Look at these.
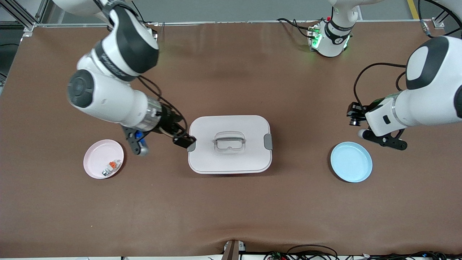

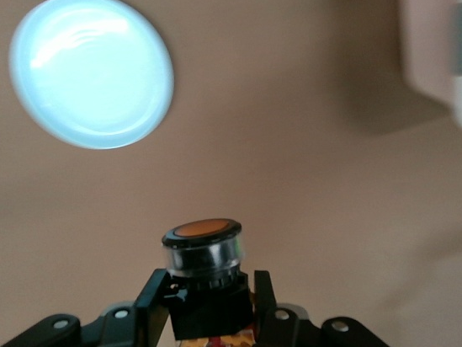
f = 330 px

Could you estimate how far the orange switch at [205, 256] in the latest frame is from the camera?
5.0 inches
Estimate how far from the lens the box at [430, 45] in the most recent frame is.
14.2 inches
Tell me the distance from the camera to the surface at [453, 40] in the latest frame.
11.7 inches
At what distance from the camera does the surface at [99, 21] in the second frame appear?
15.1 inches
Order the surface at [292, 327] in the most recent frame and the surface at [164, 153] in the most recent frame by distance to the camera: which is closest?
the surface at [292, 327] in the most recent frame
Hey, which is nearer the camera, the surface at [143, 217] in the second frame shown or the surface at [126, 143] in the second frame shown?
the surface at [126, 143] in the second frame shown
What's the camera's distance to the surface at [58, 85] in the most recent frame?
16.2 inches
